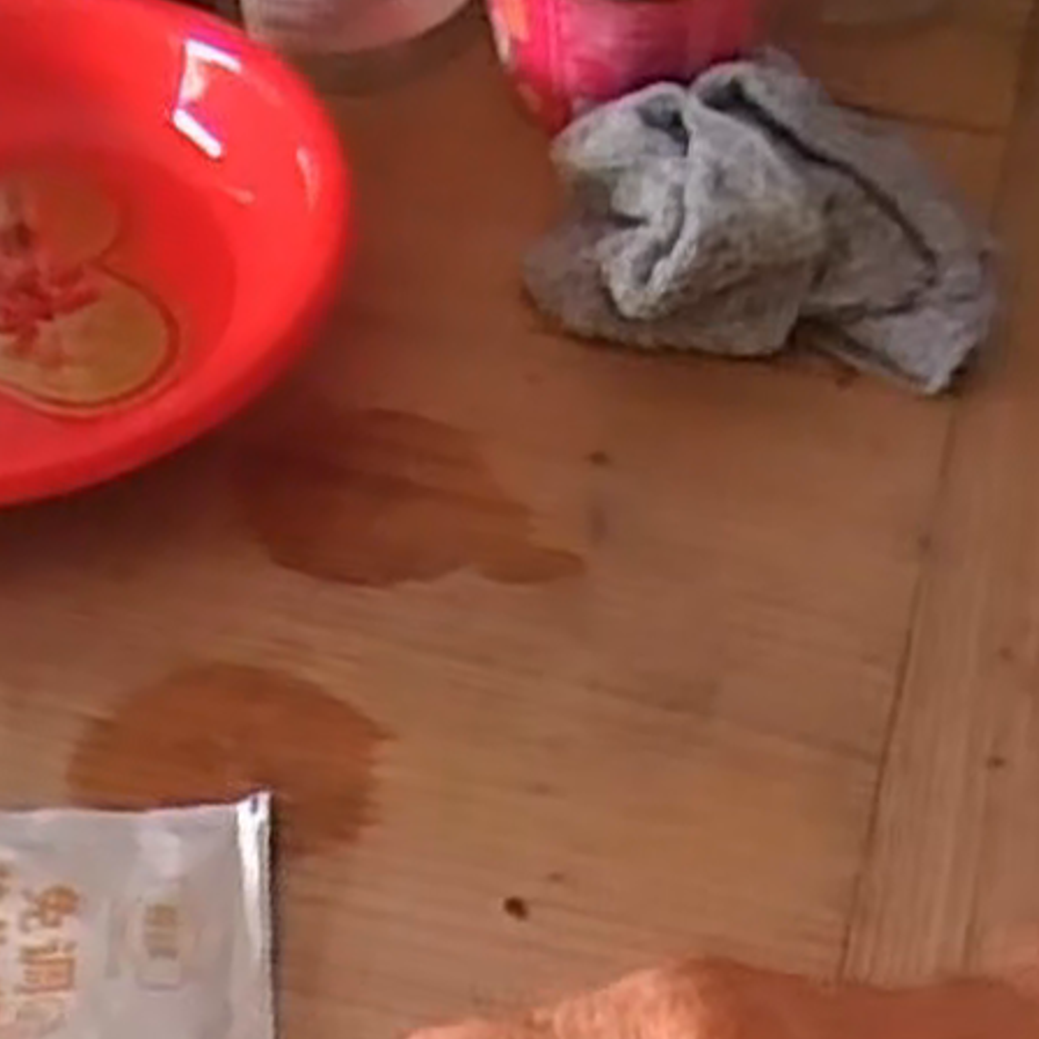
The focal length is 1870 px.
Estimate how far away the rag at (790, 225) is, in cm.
53.2
